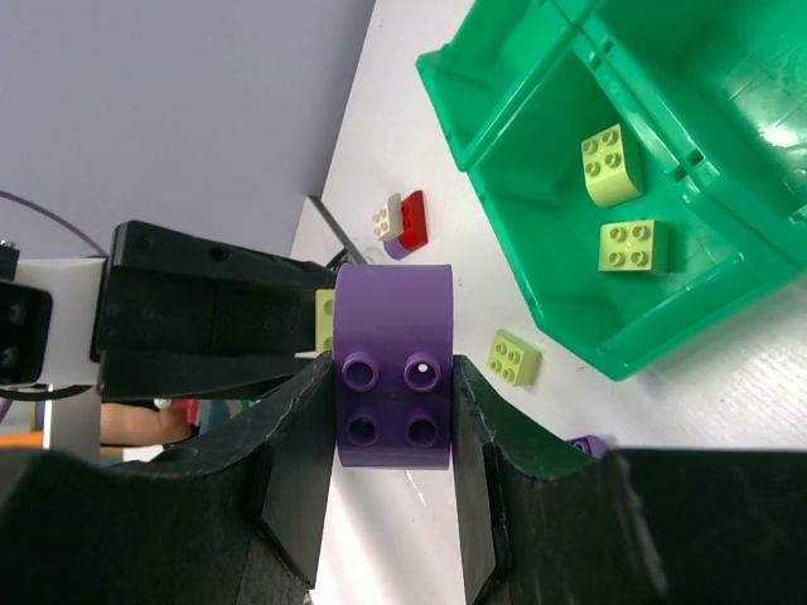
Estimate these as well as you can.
will need to grip the round purple lego at <392, 372>, how wide is it
a) 32 mm b) 68 mm c) 15 mm
a) 32 mm

How long does the round purple lego at <392, 372> measure from end to end?
a) 253 mm b) 58 mm c) 528 mm d) 122 mm
b) 58 mm

Estimate the distance between the camera and the round purple lego at <392, 372>.
a) 190 mm b) 273 mm c) 133 mm
c) 133 mm

